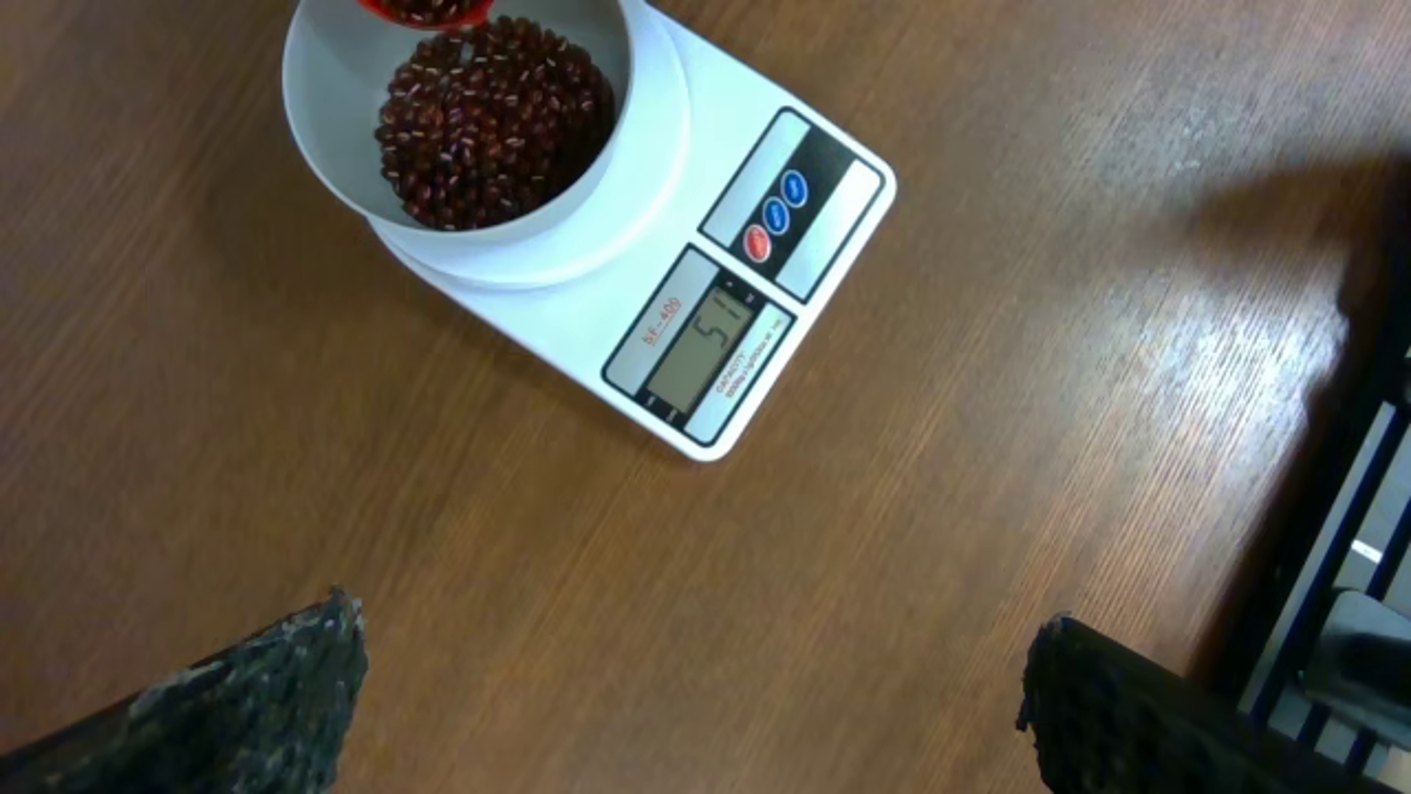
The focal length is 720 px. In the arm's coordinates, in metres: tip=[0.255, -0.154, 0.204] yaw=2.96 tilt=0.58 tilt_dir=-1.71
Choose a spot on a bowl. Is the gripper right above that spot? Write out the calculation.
Bowl: pixel (331, 153)
Going straight down, the gripper lands at: (718, 540)
Gap right in the image ≈ -0.137 m
Gap up in the image ≈ 0.138 m
Image right, in the arm's axes = (cos(yaw), sin(yaw)) = (cos(2.96), sin(2.96)) = (-0.984, 0.181)
Image up, in the arm's axes = (-sin(yaw), cos(yaw)) = (-0.181, -0.984)
Move = gap right · image right + gap up · image up = -0.137 · (-0.984, 0.181) + 0.138 · (-0.181, -0.984) = (0.110, -0.161) m
Target = tip + move = (0.255, -0.154) + (0.110, -0.161) = (0.365, -0.315) m
Length of the move = √(0.110² + (-0.161)²) = 0.195 m
Lined up (within 0.02 m)? 0.195 ≥ 0.02, so no
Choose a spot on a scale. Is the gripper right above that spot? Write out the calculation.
Scale: pixel (739, 309)
Going straight down, the gripper lands at: (718, 540)
Gap right in the image ≈ 0.008 m
Gap up in the image ≈ 0.097 m
Image right, in the arm's axes = (cos(yaw), sin(yaw)) = (cos(2.96), sin(2.96)) = (-0.984, 0.181)
Image up, in the arm's axes = (-sin(yaw), cos(yaw)) = (-0.181, -0.984)
Move = gap right · image right + gap up · image up = 0.008 · (-0.984, 0.181) + 0.097 · (-0.181, -0.984) = (-0.025, -0.094) m
Target = tip + move = (0.255, -0.154) + (-0.025, -0.094) = (0.230, -0.248) m
Length of the move = √((-0.025)² + (-0.094)²) = 0.097 m
Lined up (within 0.02 m)? 0.097 ≥ 0.02, so no
